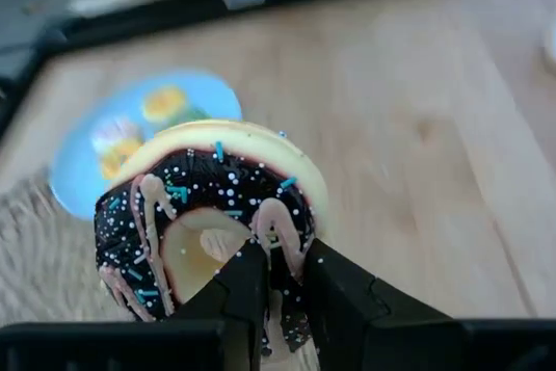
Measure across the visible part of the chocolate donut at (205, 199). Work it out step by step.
Actual size ~ 6.5 cm
Edges: (96, 214), (310, 243)
Apparent size = sqrt((310 - 96)**2 + (243 - 214)**2) = 216 px
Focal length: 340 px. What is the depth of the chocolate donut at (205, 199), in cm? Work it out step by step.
Depth = focal length * actual size / apparent size = 340 * 6.5 / 216 = 10.2 cm
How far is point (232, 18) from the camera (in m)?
0.416
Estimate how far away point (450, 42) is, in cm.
30.3
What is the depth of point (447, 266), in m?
0.206
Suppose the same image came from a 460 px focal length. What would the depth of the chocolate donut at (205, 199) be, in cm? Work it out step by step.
Depth = focal length * actual size / apparent size = 460 * 6.5 / 216 = 13.8 cm
